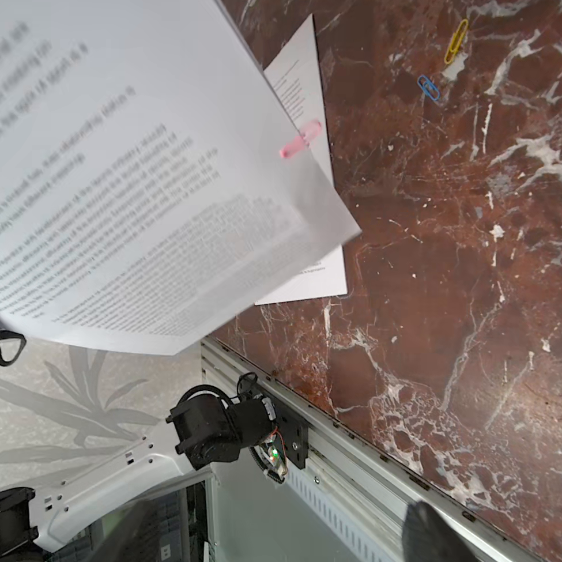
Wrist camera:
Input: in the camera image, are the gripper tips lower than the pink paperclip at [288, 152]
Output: yes
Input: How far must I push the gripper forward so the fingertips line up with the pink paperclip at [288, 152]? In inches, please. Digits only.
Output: 4.4
